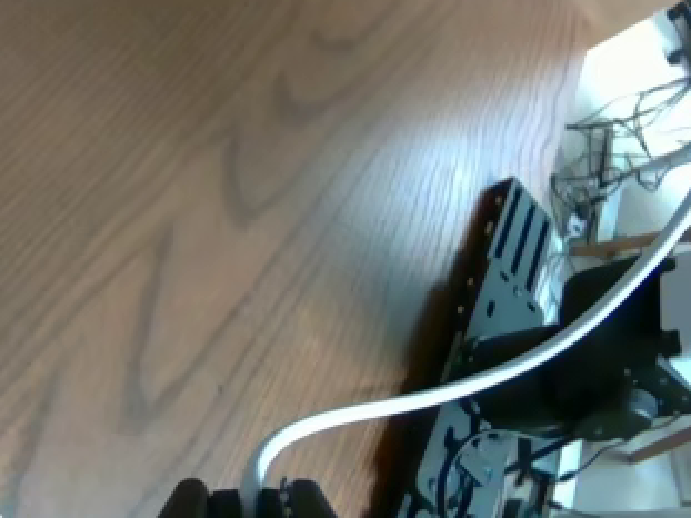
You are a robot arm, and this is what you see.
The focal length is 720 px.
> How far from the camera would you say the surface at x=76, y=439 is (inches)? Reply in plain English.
From where the picture was taken, the surface at x=76, y=439 is about 12.8 in away.
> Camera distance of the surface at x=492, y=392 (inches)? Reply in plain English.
The estimated depth of the surface at x=492, y=392 from the camera is 18.4 in.
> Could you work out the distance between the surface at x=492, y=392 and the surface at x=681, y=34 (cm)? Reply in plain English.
Between the surface at x=492, y=392 and the surface at x=681, y=34, the distance is 365.4 cm.
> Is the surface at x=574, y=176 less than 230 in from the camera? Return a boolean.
true
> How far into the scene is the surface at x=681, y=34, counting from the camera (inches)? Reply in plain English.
From where the picture was taken, the surface at x=681, y=34 is about 142.3 in away.
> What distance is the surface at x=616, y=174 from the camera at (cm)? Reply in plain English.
The camera is separated from the surface at x=616, y=174 by 272.0 cm.
